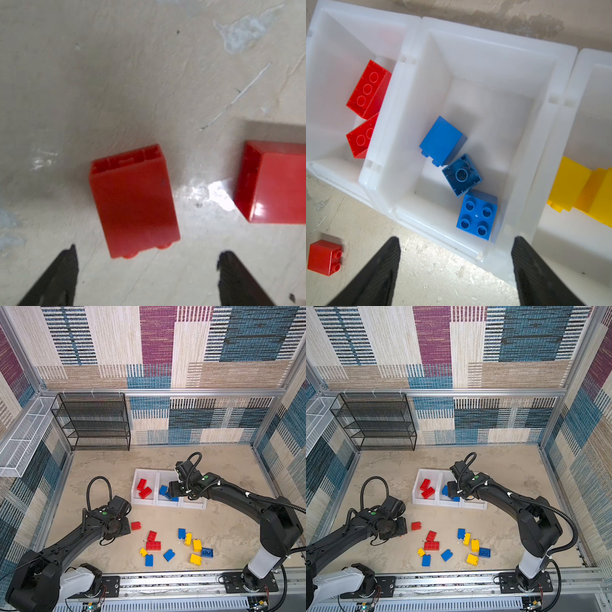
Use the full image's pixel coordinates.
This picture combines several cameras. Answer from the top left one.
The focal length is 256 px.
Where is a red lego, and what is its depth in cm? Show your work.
Position in the image: (134, 200)
Opposite edges: (98, 213), (171, 193)
Span in the image = √((171 − 98)² + (213 − 193)²) = 76 px
True span ≈ 3.1 cm
Depth = focal length × true span / span in the image = 256 × 3.1 / 76 = 10.4 cm
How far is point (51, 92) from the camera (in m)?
0.106
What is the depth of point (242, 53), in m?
0.111
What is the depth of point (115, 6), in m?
0.101
